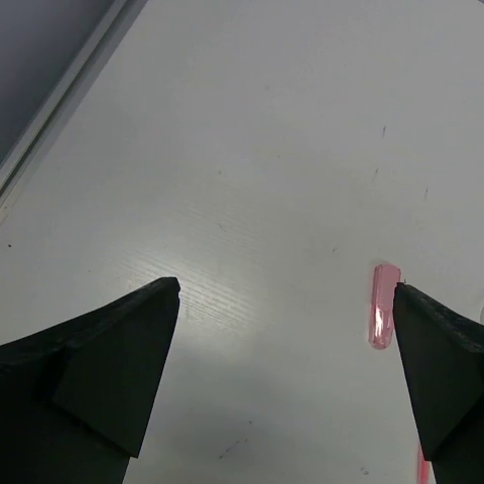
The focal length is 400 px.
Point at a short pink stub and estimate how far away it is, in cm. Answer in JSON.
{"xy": [385, 274], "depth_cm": 40.4}
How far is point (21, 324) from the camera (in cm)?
32.9
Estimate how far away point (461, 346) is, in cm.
8.6
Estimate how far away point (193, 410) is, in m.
0.345
